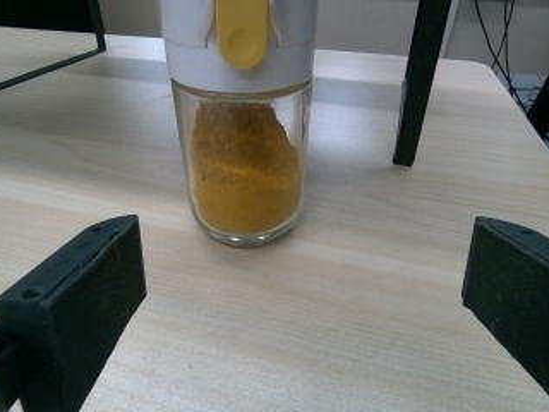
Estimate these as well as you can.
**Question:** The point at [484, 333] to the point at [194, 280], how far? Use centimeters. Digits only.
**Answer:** 11.4

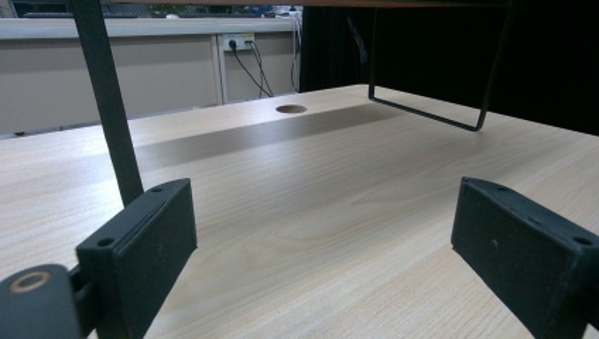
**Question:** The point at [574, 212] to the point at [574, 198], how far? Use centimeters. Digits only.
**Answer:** 3.1

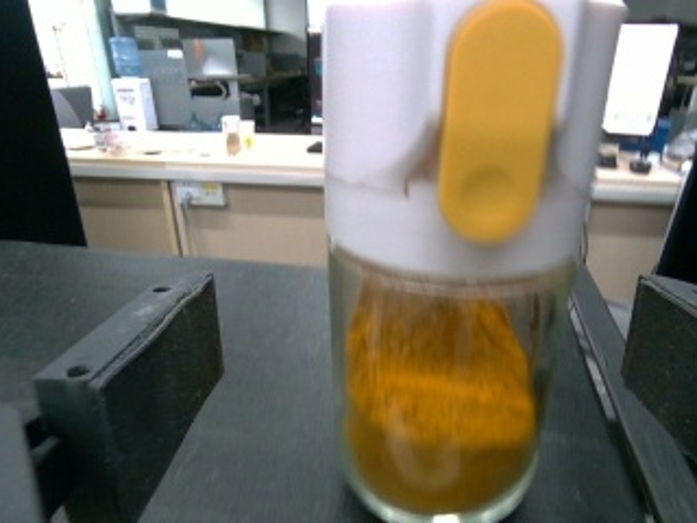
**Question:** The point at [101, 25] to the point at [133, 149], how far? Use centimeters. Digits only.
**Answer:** 324.8

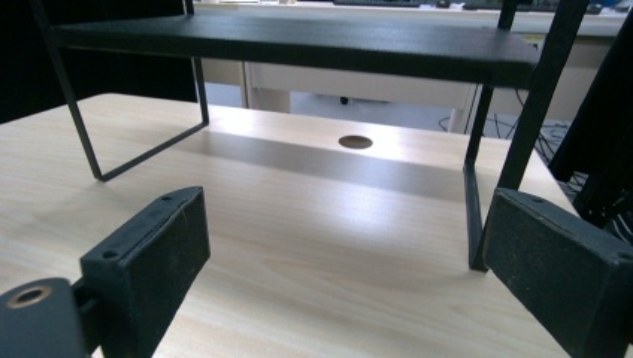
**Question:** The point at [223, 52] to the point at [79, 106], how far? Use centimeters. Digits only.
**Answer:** 45.1

